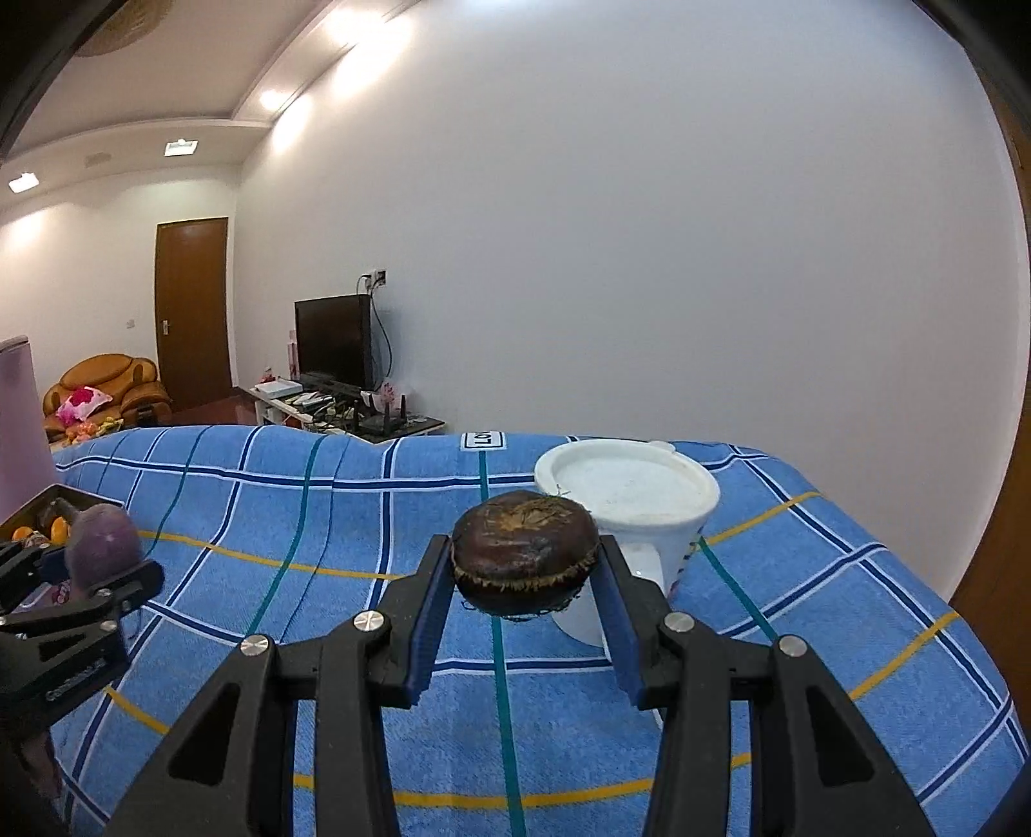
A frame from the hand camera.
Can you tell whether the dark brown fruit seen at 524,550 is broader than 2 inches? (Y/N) N
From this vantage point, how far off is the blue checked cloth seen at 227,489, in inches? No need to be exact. Depth: 12 inches.
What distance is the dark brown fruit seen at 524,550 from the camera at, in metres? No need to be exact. Estimated at 0.10 metres.
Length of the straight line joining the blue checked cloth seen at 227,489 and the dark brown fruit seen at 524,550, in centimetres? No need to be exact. 33 centimetres
